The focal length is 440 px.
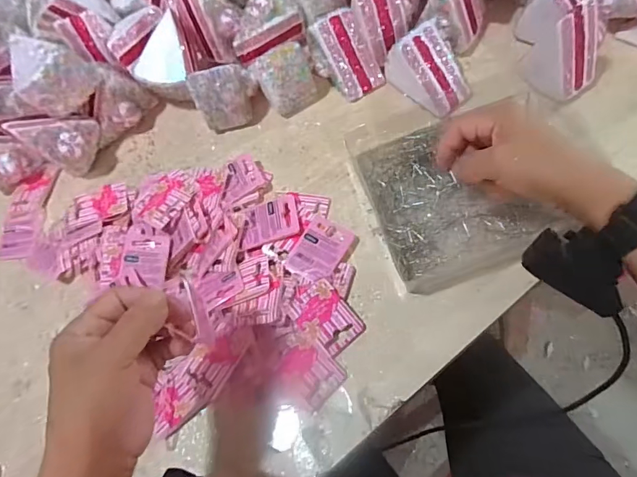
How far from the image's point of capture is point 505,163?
30.5 centimetres

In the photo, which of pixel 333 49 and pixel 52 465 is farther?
pixel 333 49

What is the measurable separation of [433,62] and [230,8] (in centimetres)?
25.3

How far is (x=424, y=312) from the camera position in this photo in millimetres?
393

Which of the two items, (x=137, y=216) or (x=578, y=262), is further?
(x=137, y=216)

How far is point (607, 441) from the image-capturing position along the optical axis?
957mm

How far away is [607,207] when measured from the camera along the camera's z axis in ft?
0.911

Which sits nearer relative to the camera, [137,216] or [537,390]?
[137,216]

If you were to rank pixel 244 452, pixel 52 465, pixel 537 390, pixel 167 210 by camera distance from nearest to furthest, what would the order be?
1. pixel 52 465
2. pixel 244 452
3. pixel 167 210
4. pixel 537 390

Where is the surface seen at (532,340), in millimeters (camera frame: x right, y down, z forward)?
(548, 260, 1069)

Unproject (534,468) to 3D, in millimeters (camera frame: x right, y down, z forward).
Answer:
(274, 291, 532)

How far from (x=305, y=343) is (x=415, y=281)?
116mm

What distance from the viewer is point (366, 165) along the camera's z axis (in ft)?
1.497

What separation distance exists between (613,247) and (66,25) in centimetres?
60.4

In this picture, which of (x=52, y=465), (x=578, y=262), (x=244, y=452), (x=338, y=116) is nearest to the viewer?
(x=52, y=465)

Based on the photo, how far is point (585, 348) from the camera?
3.511 ft

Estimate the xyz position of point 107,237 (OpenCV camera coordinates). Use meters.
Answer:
(-0.216, -0.002, 0.481)

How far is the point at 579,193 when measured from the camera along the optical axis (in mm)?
285

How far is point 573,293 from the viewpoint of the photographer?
12.10 inches

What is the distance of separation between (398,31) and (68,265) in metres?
0.437

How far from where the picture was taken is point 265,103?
1.755 ft

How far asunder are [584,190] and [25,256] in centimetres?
54.3

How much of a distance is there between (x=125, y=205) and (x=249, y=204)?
0.138m
